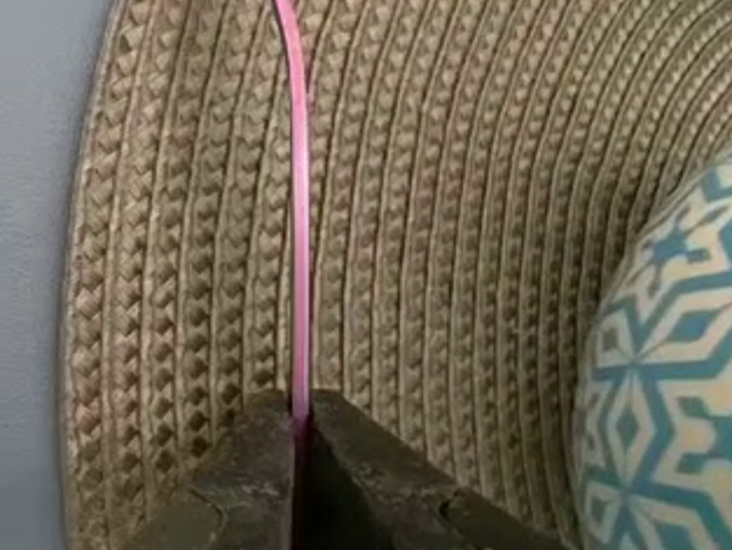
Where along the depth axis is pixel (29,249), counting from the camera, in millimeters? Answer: Approx. 98 mm
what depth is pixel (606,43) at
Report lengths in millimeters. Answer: Approx. 165 mm
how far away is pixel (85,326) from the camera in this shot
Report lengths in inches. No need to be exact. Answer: Approx. 4 in
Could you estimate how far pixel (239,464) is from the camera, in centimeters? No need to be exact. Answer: Approx. 8 cm
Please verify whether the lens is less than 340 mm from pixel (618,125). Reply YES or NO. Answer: YES
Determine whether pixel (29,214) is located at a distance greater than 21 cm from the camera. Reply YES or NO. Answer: NO
